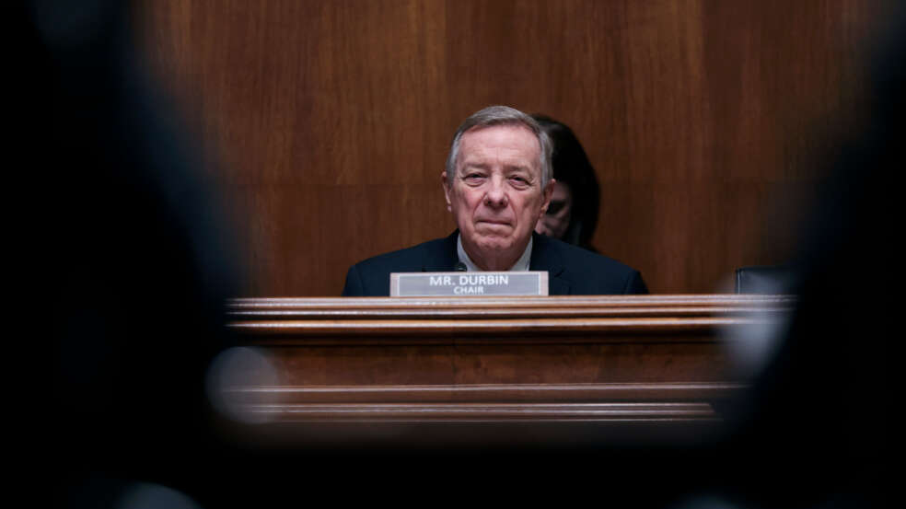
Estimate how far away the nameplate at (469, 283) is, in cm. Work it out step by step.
Edges: (390, 285), (548, 283)
True size ~ 22.0 cm
Size in the image = sqrt((548 - 390)**2 + (285 - 283)**2) = 158 px
Focal length ~ 3820 px
Depth = focal length * true size / size in the image = 3820 * 22.0 / 158 = 531.9 cm
